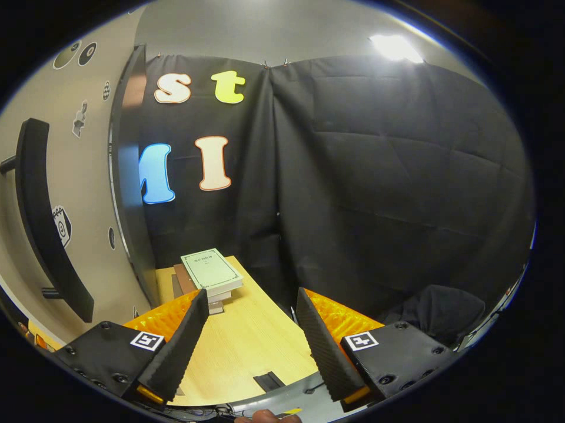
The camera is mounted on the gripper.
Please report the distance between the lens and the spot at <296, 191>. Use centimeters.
91.2cm

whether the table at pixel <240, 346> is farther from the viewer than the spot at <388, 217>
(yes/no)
no

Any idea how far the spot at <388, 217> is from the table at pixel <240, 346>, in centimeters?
75.8cm

